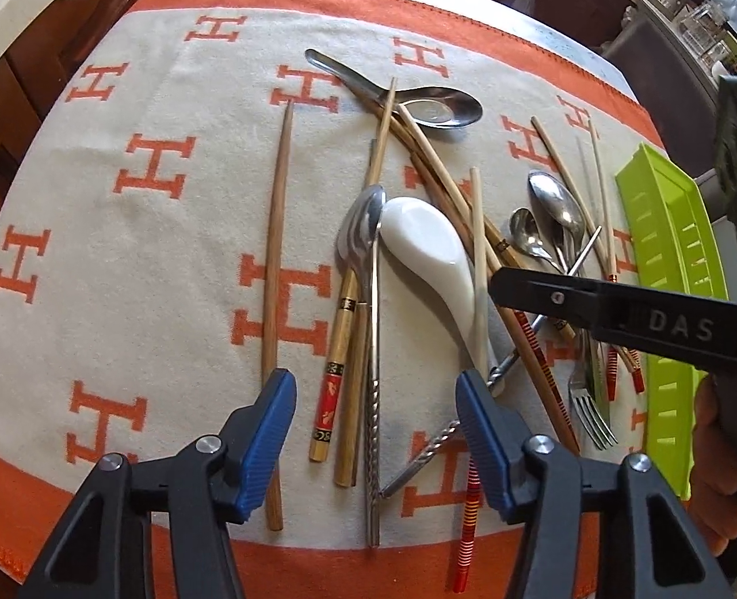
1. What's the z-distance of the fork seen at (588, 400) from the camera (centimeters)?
18.7 centimeters or so.
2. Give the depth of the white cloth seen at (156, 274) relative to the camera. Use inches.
Maybe 6.1 inches.
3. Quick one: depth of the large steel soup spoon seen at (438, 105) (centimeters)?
I'd estimate 21.6 centimeters.
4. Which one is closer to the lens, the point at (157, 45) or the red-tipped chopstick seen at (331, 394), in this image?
Going with the red-tipped chopstick seen at (331, 394).
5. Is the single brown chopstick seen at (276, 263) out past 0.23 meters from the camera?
no
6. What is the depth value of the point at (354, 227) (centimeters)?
It's roughly 17.5 centimeters from the lens.
